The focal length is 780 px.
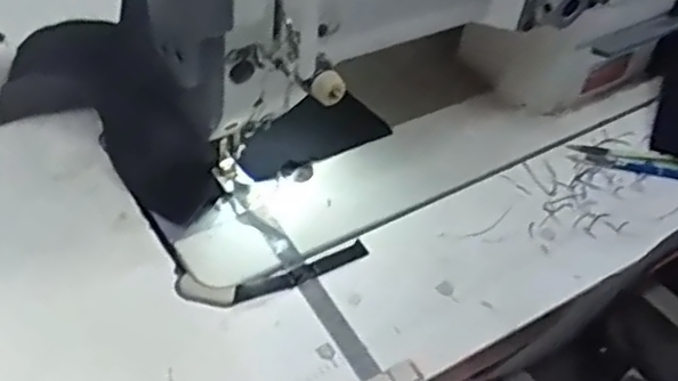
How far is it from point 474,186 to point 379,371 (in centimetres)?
18.0

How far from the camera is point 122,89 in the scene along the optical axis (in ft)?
1.884

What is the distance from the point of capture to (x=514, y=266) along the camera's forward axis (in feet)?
1.820

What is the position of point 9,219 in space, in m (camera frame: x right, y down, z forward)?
(-0.232, 0.021, 0.538)

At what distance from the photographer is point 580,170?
0.626 metres

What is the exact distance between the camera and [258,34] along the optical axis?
440 mm

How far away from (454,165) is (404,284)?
0.422 feet

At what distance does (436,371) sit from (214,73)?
0.756ft

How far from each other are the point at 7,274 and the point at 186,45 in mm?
202

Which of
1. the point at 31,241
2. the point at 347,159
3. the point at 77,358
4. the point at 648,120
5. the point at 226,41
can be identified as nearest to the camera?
the point at 226,41

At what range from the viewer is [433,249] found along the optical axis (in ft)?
1.822

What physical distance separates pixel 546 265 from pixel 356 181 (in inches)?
5.89

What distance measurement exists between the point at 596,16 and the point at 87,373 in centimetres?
45.9

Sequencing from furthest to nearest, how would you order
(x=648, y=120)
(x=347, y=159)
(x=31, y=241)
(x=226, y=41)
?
(x=648, y=120)
(x=347, y=159)
(x=31, y=241)
(x=226, y=41)

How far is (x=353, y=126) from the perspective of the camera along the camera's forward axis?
614 mm

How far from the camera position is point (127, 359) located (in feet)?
1.568

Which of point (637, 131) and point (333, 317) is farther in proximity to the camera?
point (637, 131)

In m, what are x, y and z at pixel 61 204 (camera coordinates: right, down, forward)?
(-0.199, 0.010, 0.551)

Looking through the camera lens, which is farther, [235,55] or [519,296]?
[519,296]

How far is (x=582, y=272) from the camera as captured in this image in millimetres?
558

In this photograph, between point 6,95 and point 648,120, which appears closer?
point 6,95

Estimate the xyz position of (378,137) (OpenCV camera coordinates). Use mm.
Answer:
(31, -43, 627)

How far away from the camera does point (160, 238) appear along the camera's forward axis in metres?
0.539
